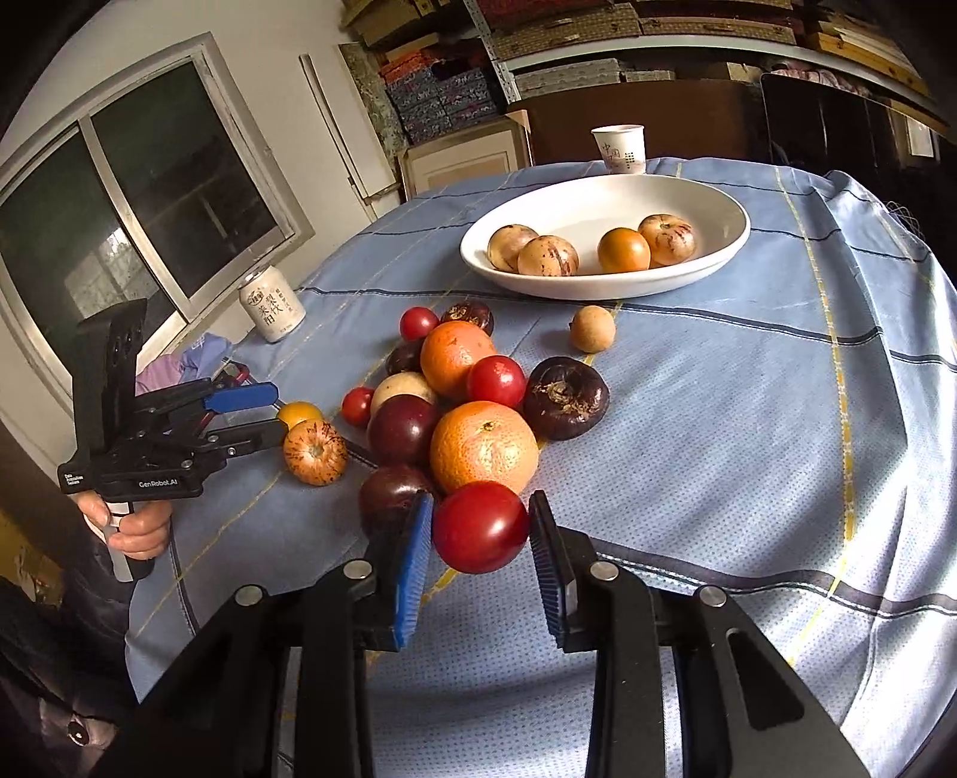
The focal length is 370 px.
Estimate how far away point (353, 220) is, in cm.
139.7
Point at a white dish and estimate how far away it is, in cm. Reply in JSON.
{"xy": [579, 209], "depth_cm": 35.4}
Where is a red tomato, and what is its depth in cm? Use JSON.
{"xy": [479, 525], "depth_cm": 9.9}
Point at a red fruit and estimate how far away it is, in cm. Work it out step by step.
Position in the image: (417, 322)
Edges: (401, 337), (430, 310)
Size in the image = √((430 − 401)² + (337 − 310)²) = 40 px
Actual size ≈ 2.8 cm
Distance = focal length × actual size / size in the image = 370 × 2.8 / 40 = 25.9 cm
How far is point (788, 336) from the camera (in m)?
0.165
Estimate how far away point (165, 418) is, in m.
0.195
